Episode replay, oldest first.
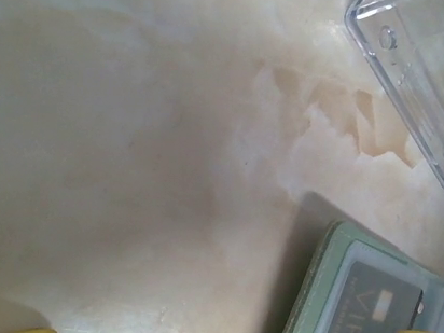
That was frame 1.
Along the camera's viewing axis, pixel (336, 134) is 13.8cm out.
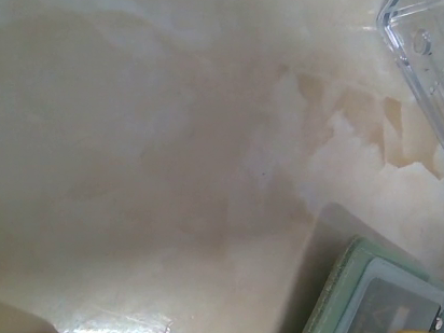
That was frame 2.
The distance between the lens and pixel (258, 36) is 10.6cm.
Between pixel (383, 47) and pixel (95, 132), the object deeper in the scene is pixel (383, 47).
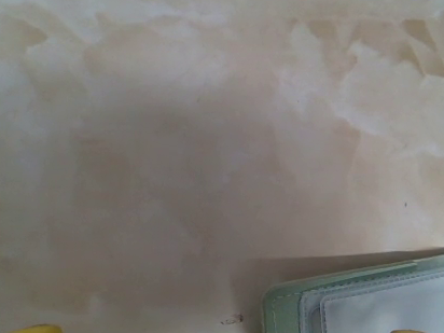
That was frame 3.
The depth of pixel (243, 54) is 14.3cm.
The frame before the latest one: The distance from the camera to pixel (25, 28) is 7.8cm.
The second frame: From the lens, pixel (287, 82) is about 11.2cm away.
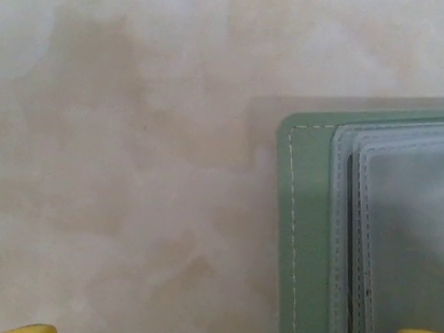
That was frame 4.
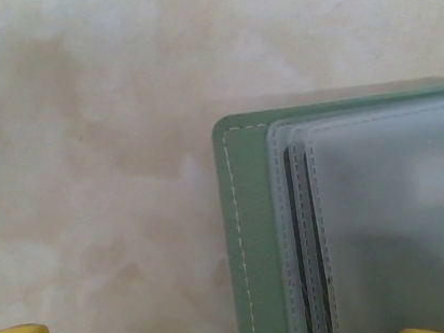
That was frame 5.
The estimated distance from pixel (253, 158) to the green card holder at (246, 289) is 3.0cm.
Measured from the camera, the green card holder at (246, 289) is 9.6cm away.
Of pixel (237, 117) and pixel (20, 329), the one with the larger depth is pixel (237, 117).
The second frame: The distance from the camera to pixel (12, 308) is 8.4cm.
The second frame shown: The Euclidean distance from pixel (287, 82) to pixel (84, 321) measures 7.6cm.
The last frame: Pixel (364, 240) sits 9.2cm from the camera.
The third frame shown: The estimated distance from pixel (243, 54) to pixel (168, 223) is 6.1cm.
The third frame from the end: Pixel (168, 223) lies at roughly 13.4cm from the camera.
